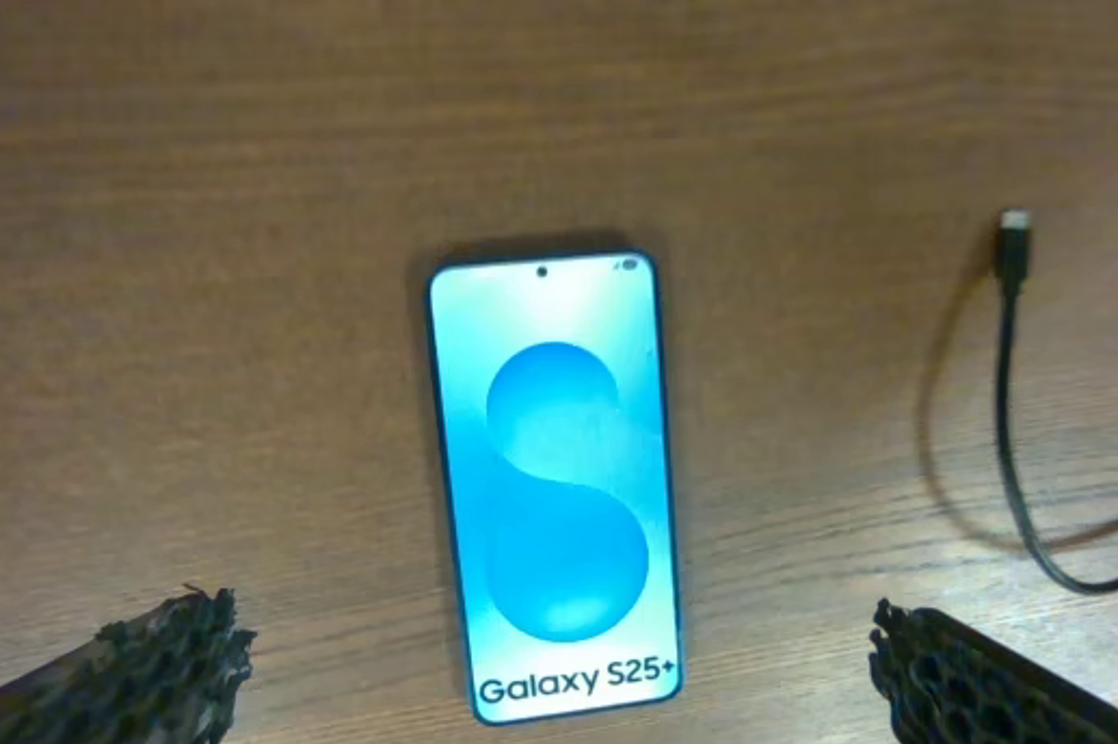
The camera depth at the phone is 9.1 inches.
In the real world, the longest dimension of the phone is about 6.2 inches.
For the phone, the width is 2.9 inches.
